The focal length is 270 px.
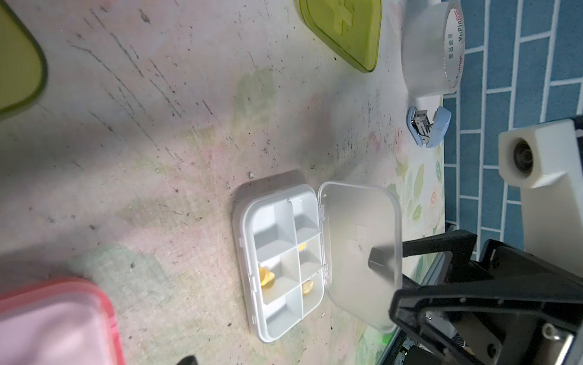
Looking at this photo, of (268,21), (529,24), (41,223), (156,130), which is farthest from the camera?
(529,24)

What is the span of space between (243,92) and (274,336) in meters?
0.15

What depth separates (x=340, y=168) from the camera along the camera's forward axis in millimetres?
246

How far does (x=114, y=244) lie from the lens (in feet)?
0.43

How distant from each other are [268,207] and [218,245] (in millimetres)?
40

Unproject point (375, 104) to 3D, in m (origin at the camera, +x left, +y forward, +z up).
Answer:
(-0.088, 0.279, 0.074)

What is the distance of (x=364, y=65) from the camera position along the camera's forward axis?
24.9cm

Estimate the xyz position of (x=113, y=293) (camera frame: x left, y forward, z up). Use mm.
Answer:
(81, 132, -48)

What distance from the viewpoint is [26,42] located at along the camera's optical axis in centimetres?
9.5

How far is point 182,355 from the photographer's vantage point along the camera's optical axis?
155 millimetres

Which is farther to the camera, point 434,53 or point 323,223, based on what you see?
point 434,53

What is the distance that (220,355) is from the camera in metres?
0.17

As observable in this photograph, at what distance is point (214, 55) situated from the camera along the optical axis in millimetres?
159

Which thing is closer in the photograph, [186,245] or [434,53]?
[186,245]

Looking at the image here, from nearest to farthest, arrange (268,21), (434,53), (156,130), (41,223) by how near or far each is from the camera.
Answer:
1. (41,223)
2. (156,130)
3. (268,21)
4. (434,53)

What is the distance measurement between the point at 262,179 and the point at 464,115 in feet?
1.50

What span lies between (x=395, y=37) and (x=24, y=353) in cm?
34.9

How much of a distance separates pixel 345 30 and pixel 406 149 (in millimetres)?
173

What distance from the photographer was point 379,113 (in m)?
0.29

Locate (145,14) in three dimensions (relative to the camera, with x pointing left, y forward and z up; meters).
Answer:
(0.064, 0.136, 0.069)

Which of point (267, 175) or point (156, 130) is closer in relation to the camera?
point (156, 130)

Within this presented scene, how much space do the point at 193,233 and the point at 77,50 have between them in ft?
0.29

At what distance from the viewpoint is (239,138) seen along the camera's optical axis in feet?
0.56
